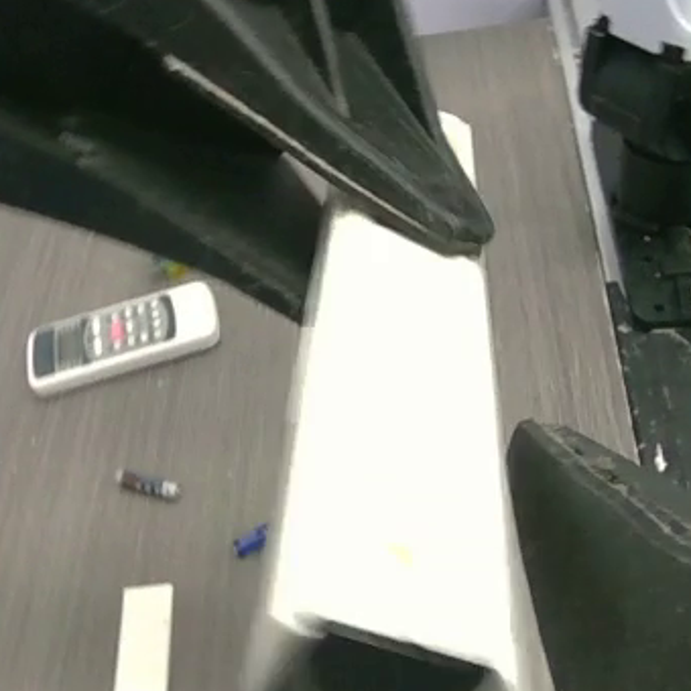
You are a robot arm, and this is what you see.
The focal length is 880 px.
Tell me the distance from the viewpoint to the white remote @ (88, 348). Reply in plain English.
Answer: The depth at the white remote @ (88, 348) is 60.1 cm.
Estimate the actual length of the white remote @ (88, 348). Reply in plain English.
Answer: Along its longest axis, the white remote @ (88, 348) measures 13.6 cm.
